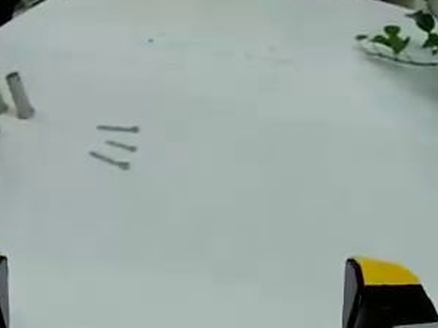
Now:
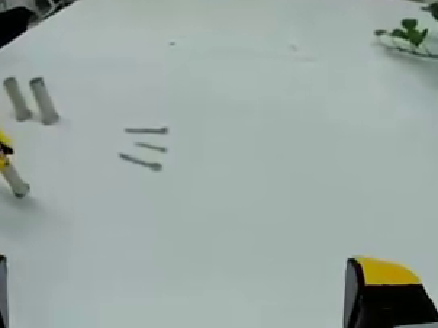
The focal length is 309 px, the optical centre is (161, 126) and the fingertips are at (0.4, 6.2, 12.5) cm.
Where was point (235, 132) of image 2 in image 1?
[207, 134]
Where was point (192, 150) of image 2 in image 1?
[166, 149]
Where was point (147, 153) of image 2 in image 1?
[117, 152]
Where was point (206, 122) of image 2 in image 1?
[179, 122]
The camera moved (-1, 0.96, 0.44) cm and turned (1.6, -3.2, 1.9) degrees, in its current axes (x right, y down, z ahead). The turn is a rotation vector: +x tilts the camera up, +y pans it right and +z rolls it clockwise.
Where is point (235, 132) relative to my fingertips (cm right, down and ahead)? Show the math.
In image 1: (207, 134)
Lens distortion: small
Corrected for the turn = (207, 134) rotated by (-1.6, 3.2, -1.9) degrees = (225, 141)
Parallax in x = 225 - 235 = -10 px
Pixels from centre = 225 - 161 = 64 px
Depth = (focal length * move right - pixels from centre * move ahead) / parallax = (309 * (-1) - 64 * 0.44) / (-10) = (-309 - 28.16) / (-10) = -337.16 / (-10) = 33.7 cm
Right of the camera ~ 8.3 cm
Down from the camera ~ 0.8 cm
From the fingertips = (right, down, depth) - fingertips = (8.3, 0.8, 33.7) - (0.4, 6.2, 12.5) = (7.9, -5.4, 21.2) cm
Between the fingers? no
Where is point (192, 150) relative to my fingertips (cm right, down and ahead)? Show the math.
In image 1: (166, 149)
Lens distortion: small
Corrected for the turn = (166, 149) rotated by (-1.6, 3.2, -1.9) degrees = (184, 157)
Parallax in x = 184 - 192 = -8 px, too small to triangulate
Depth ~ 32.8 cm
Right of the camera = (x - centre x) * depth / focal length = (192 - 161) * 32.8 / 309 = 3.3 cm
Down from the camera = (y - centre y) * depth / focal length = (150 - 126) * 32.8 / 309 = 2.5 cm
From the fingertips = (right, down, depth) - fingertips = (3.3, 2.5, 32.8) - (0.4, 6.2, 12.5) = (2.9, -3.7, 20.3) cm
Between the fingers? no
